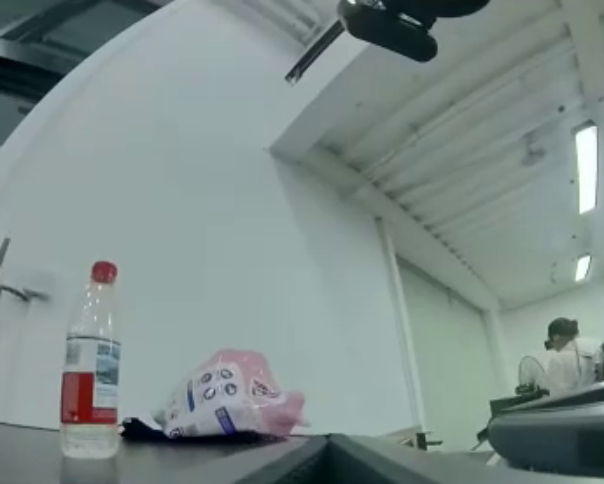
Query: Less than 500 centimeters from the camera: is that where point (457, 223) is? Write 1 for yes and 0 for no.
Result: 1
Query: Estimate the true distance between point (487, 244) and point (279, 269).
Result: around 311.6 centimeters
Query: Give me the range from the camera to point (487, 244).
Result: around 305.9 centimeters
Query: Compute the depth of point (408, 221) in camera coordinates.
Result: around 255.9 centimeters
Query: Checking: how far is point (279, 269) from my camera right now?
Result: around 128.3 centimeters
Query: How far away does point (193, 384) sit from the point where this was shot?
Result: around 39.1 centimeters
